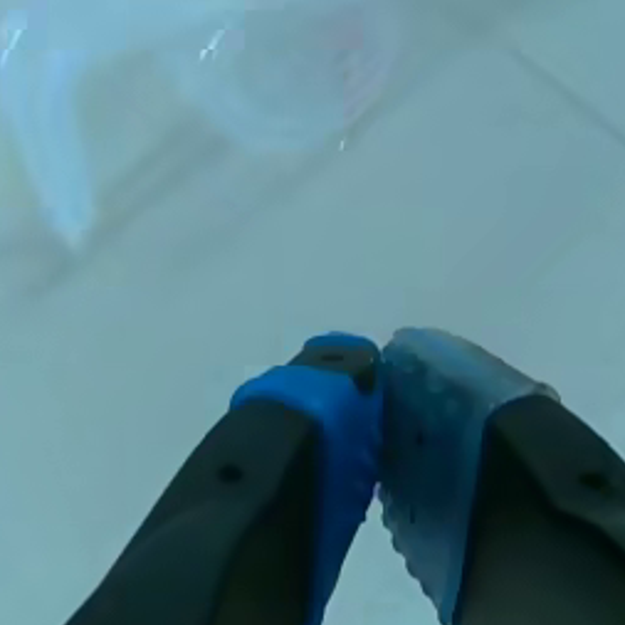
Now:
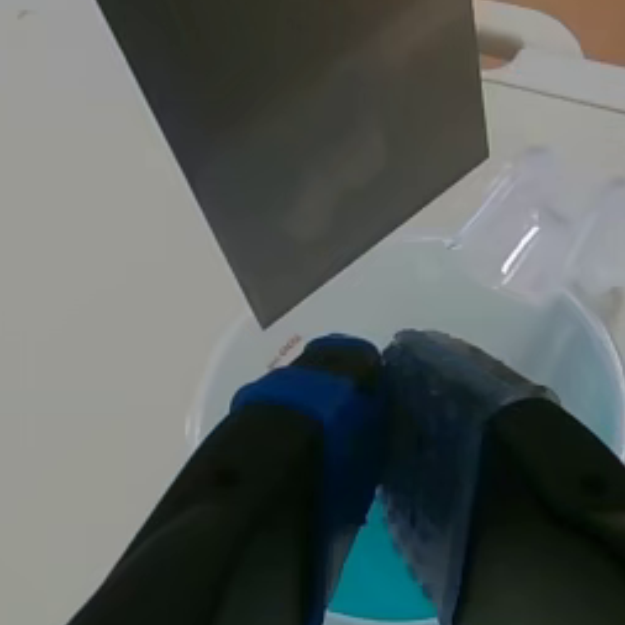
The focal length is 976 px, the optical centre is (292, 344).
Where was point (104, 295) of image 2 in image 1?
out of view
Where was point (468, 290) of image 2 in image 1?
out of view
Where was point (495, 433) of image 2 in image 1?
on the gripper
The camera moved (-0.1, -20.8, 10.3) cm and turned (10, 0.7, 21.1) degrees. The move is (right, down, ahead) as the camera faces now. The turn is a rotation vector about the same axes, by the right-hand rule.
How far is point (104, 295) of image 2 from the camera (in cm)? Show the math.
Same point in image 1: out of view, so can't triangulate
Depth by eye ≈ 34.8 cm
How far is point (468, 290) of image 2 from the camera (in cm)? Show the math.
Same point in image 1: out of view, so can't triangulate
Depth by eye ≈ 23.6 cm
